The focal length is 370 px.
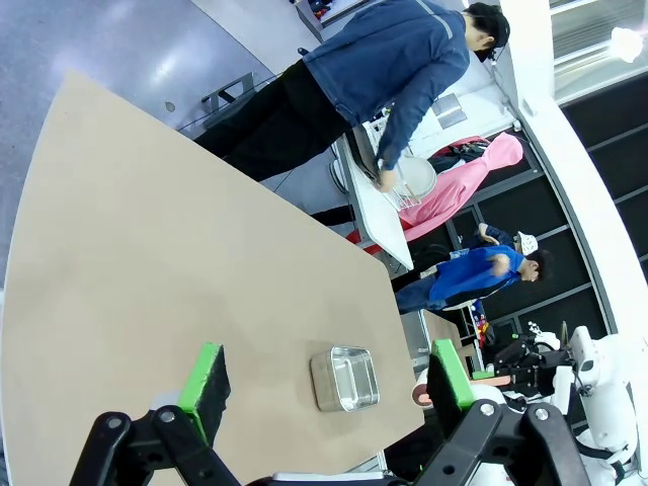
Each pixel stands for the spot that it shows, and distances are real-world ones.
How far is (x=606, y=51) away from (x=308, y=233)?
4.35 metres

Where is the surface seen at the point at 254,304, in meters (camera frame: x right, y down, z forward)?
(-0.113, 0.091, 0.591)

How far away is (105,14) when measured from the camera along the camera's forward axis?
139.6cm

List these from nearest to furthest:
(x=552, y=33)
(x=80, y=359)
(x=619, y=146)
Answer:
(x=80, y=359)
(x=552, y=33)
(x=619, y=146)

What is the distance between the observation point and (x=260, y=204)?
72.3 centimetres

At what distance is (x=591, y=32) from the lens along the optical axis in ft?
8.77

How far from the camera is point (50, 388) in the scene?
25.7cm

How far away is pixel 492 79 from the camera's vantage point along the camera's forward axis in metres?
4.46

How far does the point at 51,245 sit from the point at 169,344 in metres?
0.18

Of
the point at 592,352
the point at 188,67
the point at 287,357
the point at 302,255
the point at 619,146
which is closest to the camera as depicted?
the point at 592,352

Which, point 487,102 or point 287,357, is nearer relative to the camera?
point 287,357

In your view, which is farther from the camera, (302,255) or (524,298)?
(524,298)

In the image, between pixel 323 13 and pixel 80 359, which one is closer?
pixel 80 359

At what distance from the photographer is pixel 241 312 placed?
1.823ft

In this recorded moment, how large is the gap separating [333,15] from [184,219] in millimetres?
4009

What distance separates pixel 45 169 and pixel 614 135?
4949 millimetres

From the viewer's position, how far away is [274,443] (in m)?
0.50

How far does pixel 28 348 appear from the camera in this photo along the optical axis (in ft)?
0.83

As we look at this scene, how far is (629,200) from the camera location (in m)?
3.07

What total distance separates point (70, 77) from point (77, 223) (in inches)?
8.81

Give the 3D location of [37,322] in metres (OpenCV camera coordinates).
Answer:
(-0.273, 0.071, 0.271)

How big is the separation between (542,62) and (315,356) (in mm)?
4121

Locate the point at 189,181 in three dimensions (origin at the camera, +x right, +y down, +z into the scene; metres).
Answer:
(-0.213, -0.106, 0.554)
